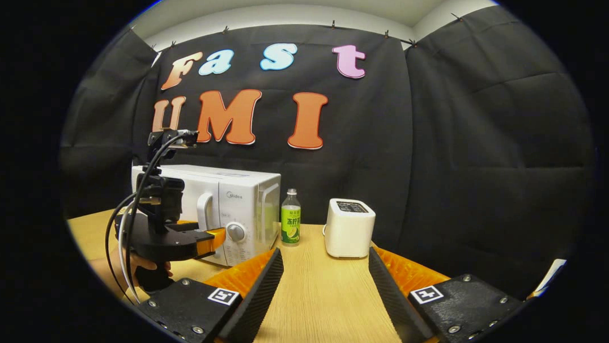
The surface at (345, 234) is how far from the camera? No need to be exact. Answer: 43 centimetres
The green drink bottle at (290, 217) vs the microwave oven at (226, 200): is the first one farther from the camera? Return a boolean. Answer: True
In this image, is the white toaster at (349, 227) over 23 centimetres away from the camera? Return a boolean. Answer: True
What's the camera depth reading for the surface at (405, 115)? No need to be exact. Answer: 77 centimetres
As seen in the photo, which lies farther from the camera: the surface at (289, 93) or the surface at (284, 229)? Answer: The surface at (289, 93)
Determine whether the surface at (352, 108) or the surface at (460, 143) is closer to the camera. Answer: The surface at (460, 143)
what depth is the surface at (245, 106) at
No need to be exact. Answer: 79 centimetres
